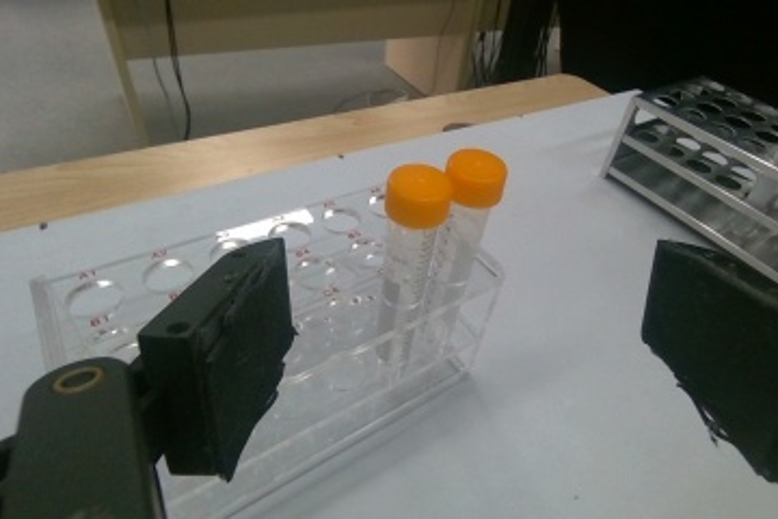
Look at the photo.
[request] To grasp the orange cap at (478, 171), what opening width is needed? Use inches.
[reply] 0.7 inches
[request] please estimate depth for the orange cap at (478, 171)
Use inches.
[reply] 6.1 inches
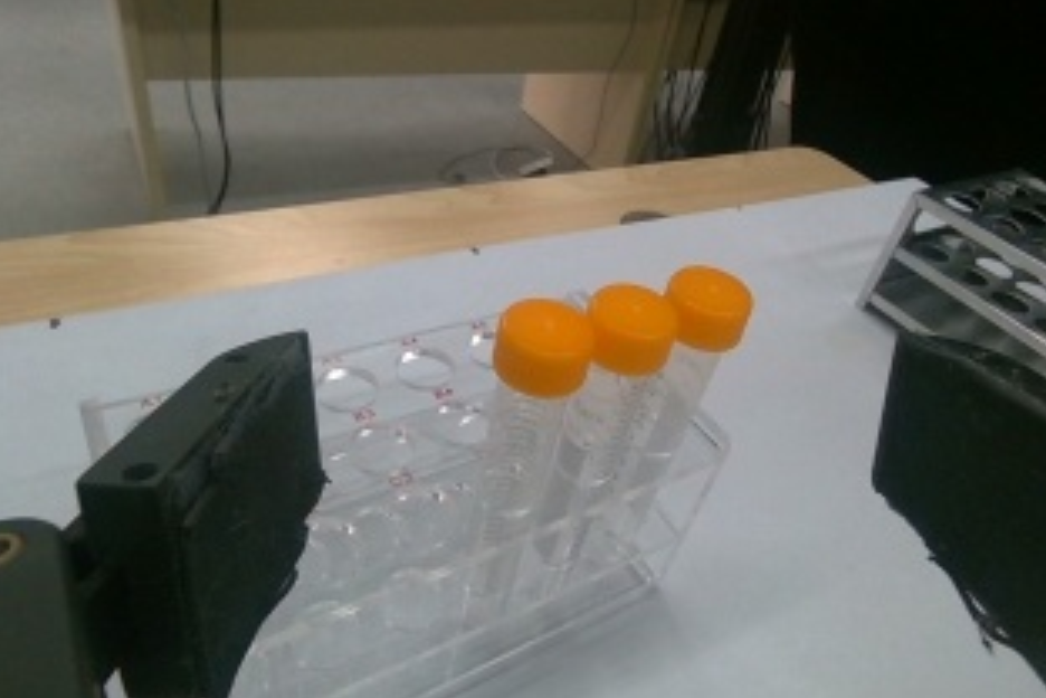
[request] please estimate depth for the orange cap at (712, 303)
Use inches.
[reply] 6.7 inches
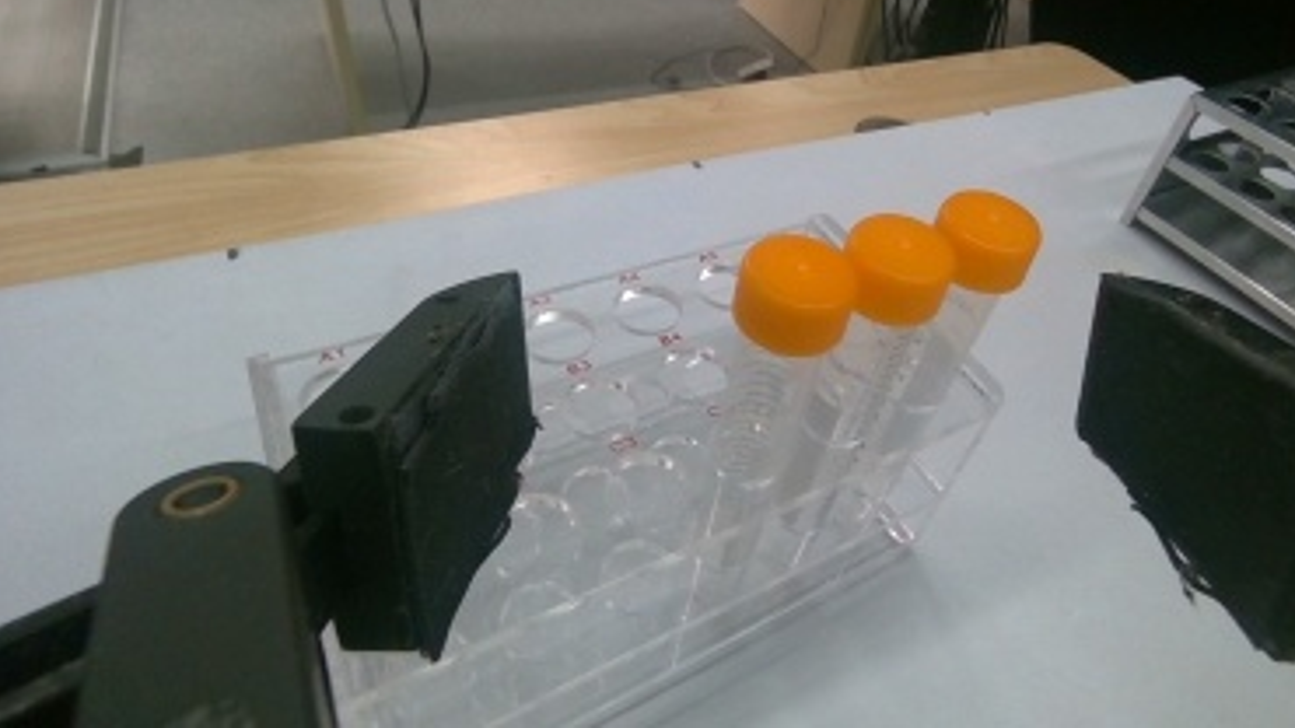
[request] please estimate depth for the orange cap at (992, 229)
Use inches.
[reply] 5.9 inches
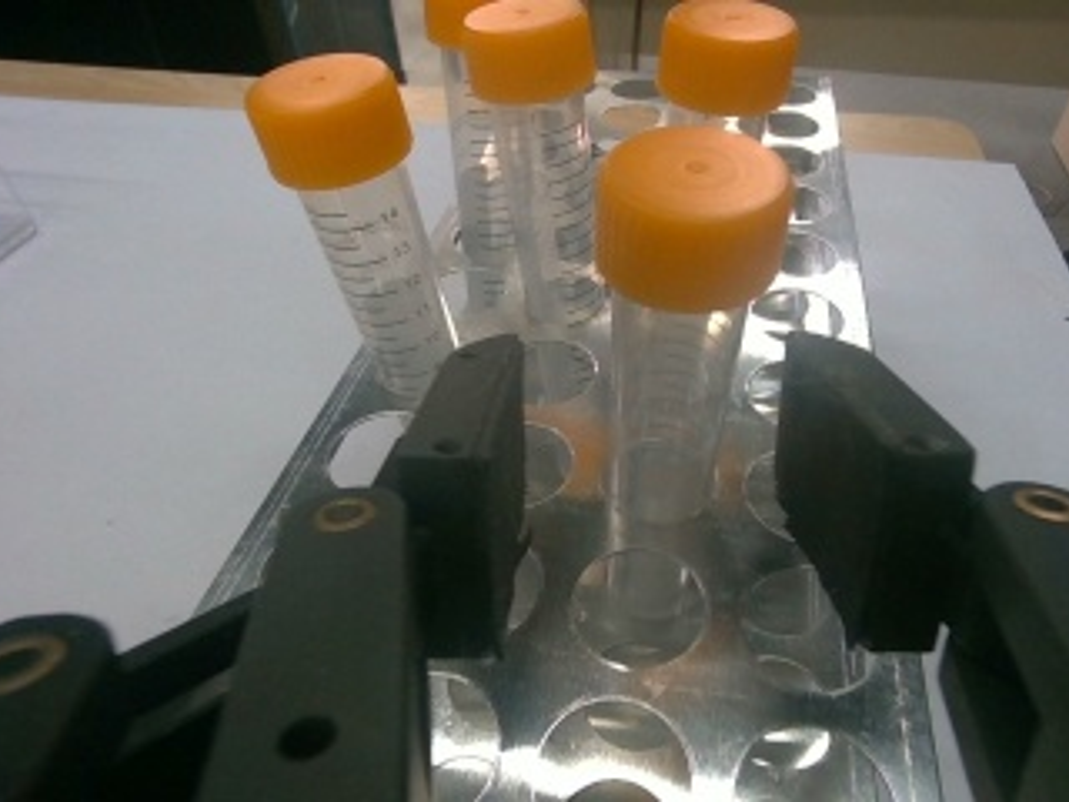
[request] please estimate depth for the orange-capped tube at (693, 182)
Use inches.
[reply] 2.7 inches
